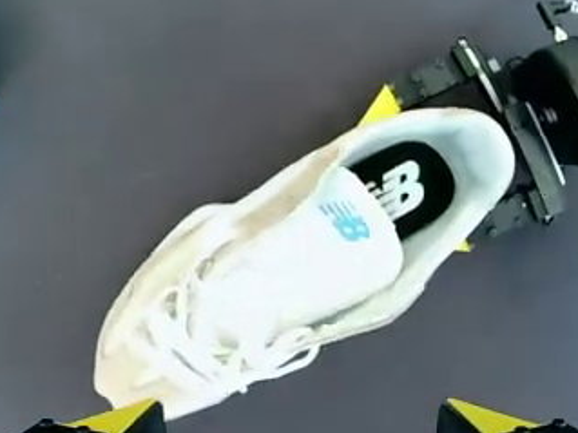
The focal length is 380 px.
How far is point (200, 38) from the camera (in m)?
0.252
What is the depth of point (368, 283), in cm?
19.0
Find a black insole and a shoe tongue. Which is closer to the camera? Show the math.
Black insole: pixel (406, 174), depth ≈ 24.0 cm
Shoe tongue: pixel (285, 278), depth ≈ 18.6 cm
Depths: 18.6 < 24.0
Answer: shoe tongue
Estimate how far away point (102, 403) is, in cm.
26.4
